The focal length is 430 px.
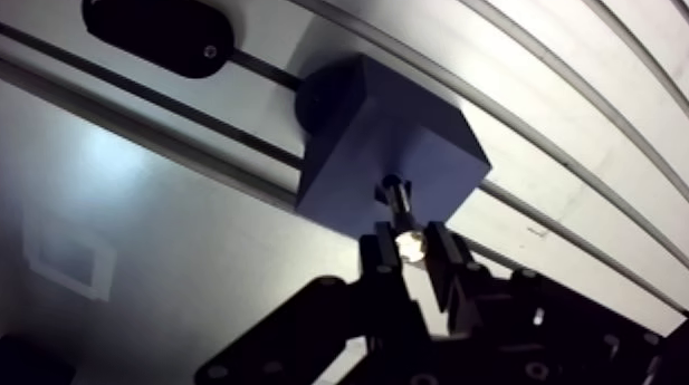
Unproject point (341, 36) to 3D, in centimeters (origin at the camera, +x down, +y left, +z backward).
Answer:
(-9.1, 0.2, -23.9)

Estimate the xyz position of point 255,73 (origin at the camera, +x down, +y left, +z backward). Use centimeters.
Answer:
(-7.3, 5.4, -25.2)

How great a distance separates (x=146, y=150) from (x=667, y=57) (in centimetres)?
37.3

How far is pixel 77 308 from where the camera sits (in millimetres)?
369

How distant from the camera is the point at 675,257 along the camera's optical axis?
0.346m

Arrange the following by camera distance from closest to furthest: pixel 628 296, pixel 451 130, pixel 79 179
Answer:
pixel 451 130
pixel 79 179
pixel 628 296

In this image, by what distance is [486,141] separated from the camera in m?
0.277

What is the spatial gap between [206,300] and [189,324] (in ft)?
0.147

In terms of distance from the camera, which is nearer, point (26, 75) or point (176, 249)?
point (26, 75)

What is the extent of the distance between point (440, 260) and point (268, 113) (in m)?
0.160

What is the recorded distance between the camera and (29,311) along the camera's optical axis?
0.382 m

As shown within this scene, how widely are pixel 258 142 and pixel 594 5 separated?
245 millimetres

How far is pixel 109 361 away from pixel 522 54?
518mm

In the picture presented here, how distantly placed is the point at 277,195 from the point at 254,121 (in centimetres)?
5.7

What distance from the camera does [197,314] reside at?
1.200ft

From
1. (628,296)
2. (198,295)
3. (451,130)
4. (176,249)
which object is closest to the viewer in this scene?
(451,130)

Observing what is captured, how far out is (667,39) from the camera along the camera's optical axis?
22.5 cm

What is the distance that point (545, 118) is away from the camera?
26.6 centimetres

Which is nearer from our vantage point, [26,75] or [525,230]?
[26,75]

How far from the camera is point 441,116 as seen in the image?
8.87 inches

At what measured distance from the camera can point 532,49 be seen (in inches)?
9.65

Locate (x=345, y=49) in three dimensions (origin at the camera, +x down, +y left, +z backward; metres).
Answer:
(-0.084, -0.001, -0.243)

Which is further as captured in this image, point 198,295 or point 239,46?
point 198,295
